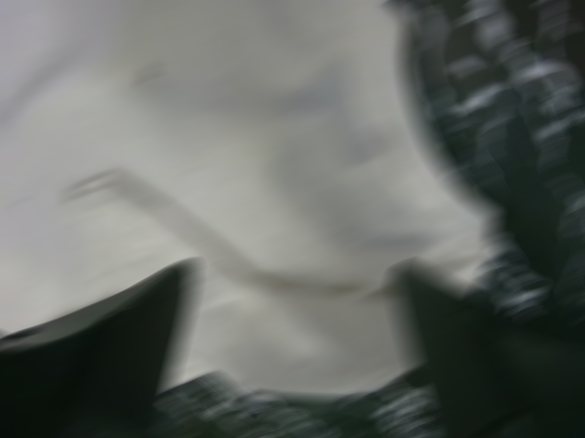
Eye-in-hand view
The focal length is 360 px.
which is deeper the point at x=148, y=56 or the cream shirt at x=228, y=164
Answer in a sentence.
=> Ranking the point at x=148, y=56 and the cream shirt at x=228, y=164 by depth, the farther comes out as the cream shirt at x=228, y=164.
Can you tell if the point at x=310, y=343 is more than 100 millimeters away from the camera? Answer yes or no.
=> yes
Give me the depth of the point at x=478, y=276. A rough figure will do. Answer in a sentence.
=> From where the picture was taken, the point at x=478, y=276 is about 254 millimeters away.
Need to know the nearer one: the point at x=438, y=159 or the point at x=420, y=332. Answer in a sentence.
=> Between the point at x=438, y=159 and the point at x=420, y=332, the one that comes first in depth is the point at x=420, y=332.
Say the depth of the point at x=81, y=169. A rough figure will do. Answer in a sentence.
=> The point at x=81, y=169 is at a depth of 225 millimeters.
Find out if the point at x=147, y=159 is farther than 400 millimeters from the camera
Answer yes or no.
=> no
